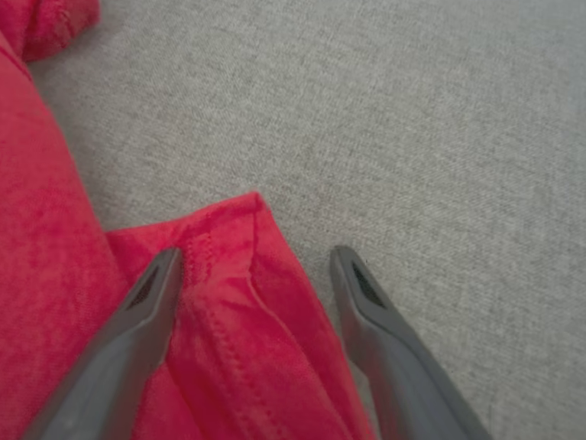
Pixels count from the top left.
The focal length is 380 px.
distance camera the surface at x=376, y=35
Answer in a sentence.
Its depth is about 5.7 in.

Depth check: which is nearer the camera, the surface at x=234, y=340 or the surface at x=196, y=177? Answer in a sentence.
It's the surface at x=234, y=340.

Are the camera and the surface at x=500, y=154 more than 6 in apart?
nope

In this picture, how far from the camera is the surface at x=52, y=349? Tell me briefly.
2.8 in.

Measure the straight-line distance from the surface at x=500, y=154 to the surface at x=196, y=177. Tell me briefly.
Around 3.8 in.

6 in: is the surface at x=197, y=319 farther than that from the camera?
nope

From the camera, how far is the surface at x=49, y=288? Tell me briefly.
Looks like 3.0 in.

